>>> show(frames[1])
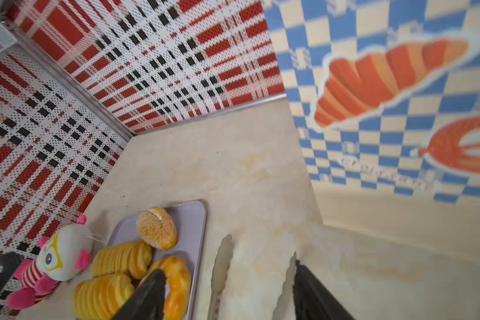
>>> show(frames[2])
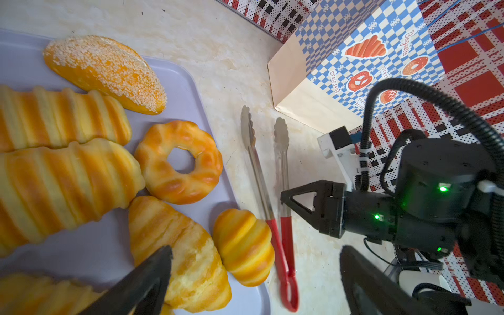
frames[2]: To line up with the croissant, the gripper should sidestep left.
